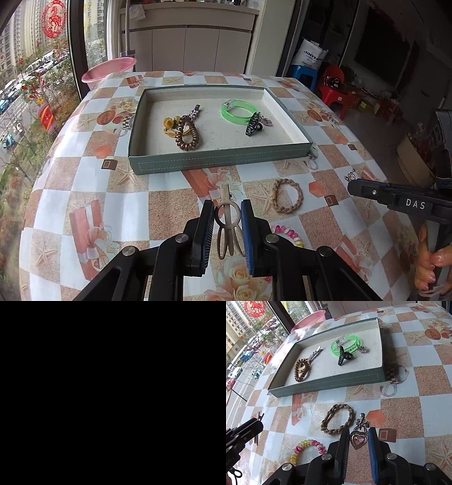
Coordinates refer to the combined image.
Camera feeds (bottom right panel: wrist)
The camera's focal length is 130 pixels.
Q1. Report the depth value at the heart-shaped pendant seen at x=358, y=439. Answer in a sentence.
A1. The estimated depth of the heart-shaped pendant seen at x=358, y=439 from the camera is 12.1 centimetres.

Q2. which is deeper the spot at x=288, y=309 or the spot at x=268, y=445
Answer in a sentence.
A2. Seen from the camera, of the spot at x=288, y=309 and the spot at x=268, y=445 the further one is the spot at x=288, y=309.

Q3. how much further is the spot at x=296, y=423 than the spot at x=297, y=458 from the cam
Answer in a sentence.
A3. Compared with the spot at x=297, y=458, the spot at x=296, y=423 is farther from the lens by 4.9 centimetres.

Q4. How far from the camera would you say the spot at x=442, y=413 is? Answer in a sentence.
A4. In this image, the depth of the spot at x=442, y=413 is roughly 14.2 centimetres.

Q5. Of the two, the spot at x=434, y=360 and the spot at x=375, y=441, which one is farther back? Answer in a sentence.
A5. For the spot at x=434, y=360 versus the spot at x=375, y=441, the deeper object is the spot at x=434, y=360.

